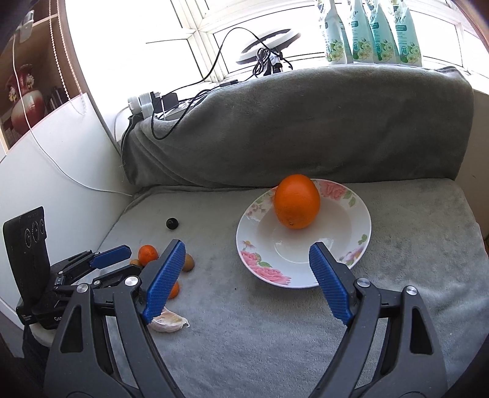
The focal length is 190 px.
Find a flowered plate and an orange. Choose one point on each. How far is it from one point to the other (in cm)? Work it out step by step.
Flowered plate: pixel (272, 250), depth ≈ 24.3 cm
Orange: pixel (296, 199), depth ≈ 23.0 cm
Offset across the image ≈ 7.4 cm
Depth offset = 24.3 − 23.0 = 1.3 cm
Straight-line distance = √(offset across the image² + depth offset²) = √(7.4² + 1.3²) = 7.5 cm
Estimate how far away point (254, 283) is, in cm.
22.2
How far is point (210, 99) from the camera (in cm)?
27.0
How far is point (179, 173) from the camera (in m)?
0.417
